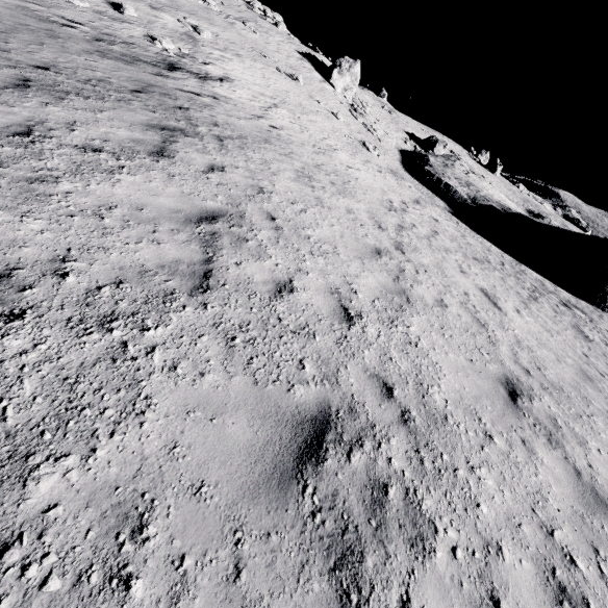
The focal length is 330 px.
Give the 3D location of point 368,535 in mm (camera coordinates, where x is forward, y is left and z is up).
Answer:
(2615, -507, -1830)

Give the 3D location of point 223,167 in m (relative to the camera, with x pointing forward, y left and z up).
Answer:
(7.76, 1.87, 3.17)

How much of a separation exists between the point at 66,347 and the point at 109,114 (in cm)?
671

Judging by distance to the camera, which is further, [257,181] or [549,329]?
[549,329]

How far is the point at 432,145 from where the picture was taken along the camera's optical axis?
40.0 metres

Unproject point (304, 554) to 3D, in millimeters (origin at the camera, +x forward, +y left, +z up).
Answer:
(2351, -5, -1774)

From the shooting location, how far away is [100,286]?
3592 millimetres

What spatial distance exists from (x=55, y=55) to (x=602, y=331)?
77.5ft

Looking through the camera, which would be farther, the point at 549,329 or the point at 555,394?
the point at 549,329

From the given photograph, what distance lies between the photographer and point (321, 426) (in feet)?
10.8

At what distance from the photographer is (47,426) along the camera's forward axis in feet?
7.87

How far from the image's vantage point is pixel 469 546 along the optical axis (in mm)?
2863

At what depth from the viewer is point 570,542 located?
3.36 meters

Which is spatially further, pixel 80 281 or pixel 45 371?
pixel 80 281

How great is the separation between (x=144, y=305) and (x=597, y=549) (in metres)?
5.46

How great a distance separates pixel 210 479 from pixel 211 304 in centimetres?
207

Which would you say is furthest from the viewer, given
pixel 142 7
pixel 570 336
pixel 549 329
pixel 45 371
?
pixel 142 7

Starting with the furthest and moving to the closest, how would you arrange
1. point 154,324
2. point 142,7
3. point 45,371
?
point 142,7
point 154,324
point 45,371

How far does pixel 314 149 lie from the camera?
49.8ft

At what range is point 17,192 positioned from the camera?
13.8 feet

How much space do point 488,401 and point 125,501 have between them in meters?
4.78

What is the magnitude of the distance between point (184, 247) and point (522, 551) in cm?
511

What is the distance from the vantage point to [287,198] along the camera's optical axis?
8092 mm
